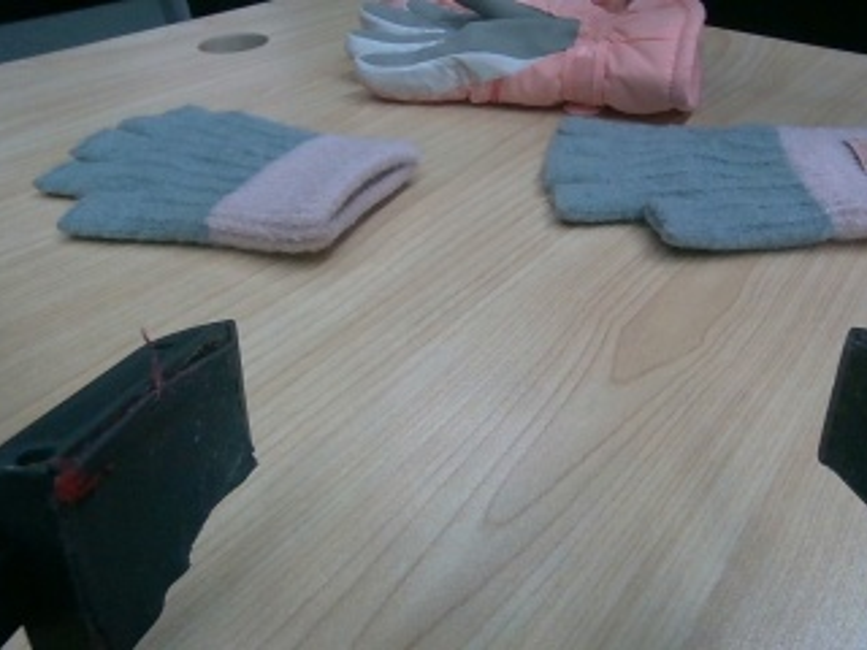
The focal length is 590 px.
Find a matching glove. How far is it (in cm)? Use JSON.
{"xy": [556, 52], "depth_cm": 30.3}
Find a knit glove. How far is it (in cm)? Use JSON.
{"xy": [191, 177], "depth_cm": 25.0}
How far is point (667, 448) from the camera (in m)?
0.153
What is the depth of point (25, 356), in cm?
18.2
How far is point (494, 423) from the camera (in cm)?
16.0
